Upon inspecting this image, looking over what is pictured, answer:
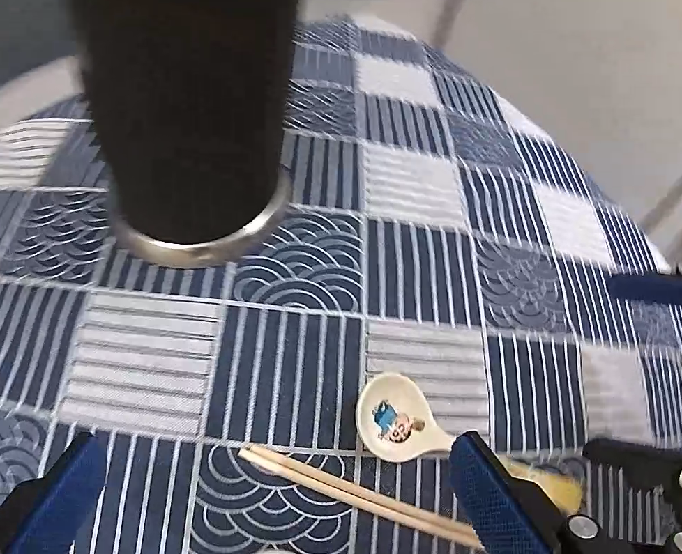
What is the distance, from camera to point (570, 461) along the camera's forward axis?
0.214 m

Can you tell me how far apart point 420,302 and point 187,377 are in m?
0.136

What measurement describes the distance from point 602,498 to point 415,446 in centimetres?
14.0

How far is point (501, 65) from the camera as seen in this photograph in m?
0.630

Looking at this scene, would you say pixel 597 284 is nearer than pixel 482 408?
No

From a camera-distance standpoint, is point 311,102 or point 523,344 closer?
point 523,344

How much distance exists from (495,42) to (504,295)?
555mm

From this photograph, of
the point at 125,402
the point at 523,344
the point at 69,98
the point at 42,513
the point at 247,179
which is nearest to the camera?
the point at 42,513

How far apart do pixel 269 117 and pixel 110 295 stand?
4.96 inches

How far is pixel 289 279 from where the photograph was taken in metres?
0.237

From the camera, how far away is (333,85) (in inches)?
13.87

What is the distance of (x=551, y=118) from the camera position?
0.612 meters

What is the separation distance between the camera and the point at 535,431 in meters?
0.220

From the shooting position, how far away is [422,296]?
0.822ft

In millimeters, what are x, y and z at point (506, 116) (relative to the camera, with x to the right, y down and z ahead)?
(172, -164, 395)

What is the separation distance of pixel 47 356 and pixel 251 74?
0.560 feet

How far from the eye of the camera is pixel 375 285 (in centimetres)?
24.7

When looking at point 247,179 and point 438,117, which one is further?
point 438,117

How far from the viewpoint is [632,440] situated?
231mm

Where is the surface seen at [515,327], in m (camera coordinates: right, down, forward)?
(0.111, 0.029, 0.255)

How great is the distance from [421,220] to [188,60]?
188 millimetres

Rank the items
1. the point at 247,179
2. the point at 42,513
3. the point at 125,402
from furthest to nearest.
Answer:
the point at 247,179 → the point at 125,402 → the point at 42,513

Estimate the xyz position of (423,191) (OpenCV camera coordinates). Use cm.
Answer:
(6.0, -6.1, 30.0)
